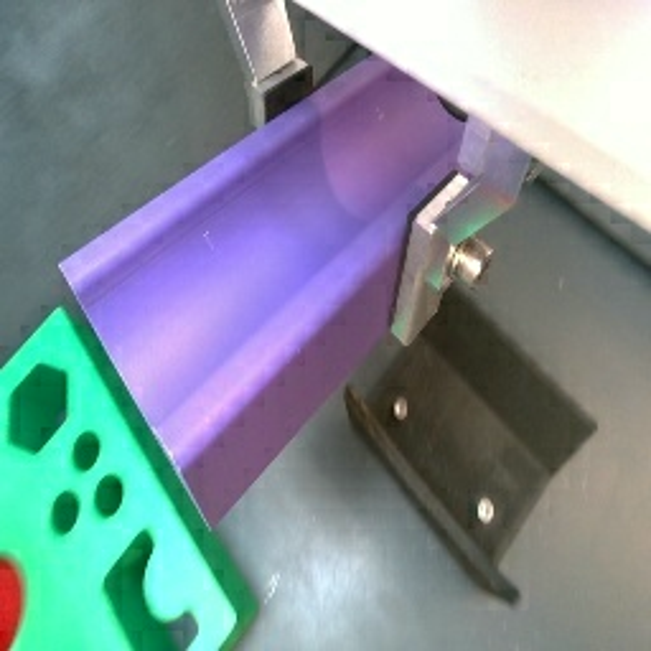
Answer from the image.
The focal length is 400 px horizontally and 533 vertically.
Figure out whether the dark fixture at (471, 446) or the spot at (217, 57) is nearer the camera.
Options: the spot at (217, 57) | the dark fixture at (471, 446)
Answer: the dark fixture at (471, 446)
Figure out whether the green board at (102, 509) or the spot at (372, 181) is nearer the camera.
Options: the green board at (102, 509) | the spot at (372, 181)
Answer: the spot at (372, 181)
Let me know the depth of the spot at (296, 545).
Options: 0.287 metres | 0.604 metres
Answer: 0.287 metres
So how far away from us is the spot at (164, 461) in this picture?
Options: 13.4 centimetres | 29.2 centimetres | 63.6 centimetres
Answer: 29.2 centimetres
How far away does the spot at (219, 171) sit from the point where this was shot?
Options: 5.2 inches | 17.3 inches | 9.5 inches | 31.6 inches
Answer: 5.2 inches
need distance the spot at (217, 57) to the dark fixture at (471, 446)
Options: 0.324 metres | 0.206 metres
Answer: 0.324 metres
